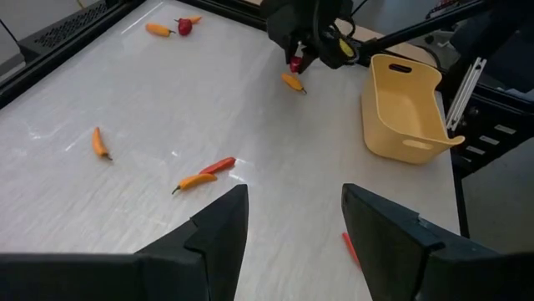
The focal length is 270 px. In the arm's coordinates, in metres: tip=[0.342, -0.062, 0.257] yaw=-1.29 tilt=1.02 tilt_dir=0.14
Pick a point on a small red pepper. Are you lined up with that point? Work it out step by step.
Small red pepper: pixel (227, 162)
Spot straight below the gripper: below the picture
Offset right in the picture ≈ -0.020 m
Offset up in the picture ≈ 0.183 m
Picture right, in the arm's axes = (cos(yaw), sin(yaw)) = (cos(-1.29), sin(-1.29)) = (0.277, -0.961)
Picture up, in the arm's axes = (-sin(yaw), cos(yaw)) = (0.961, 0.277)
Move = offset right · picture right + offset up · picture up = -0.020 · (0.277, -0.961) + 0.183 · (0.961, 0.277) = (0.170, 0.070) m
Goal = tip + move = (0.342, -0.062) + (0.170, 0.070) = (0.512, 0.008) m
Distance to move = √(0.170² + 0.070²) = 0.184 m
Lined up (within 0.02 m)? 0.184 ≥ 0.02, so no
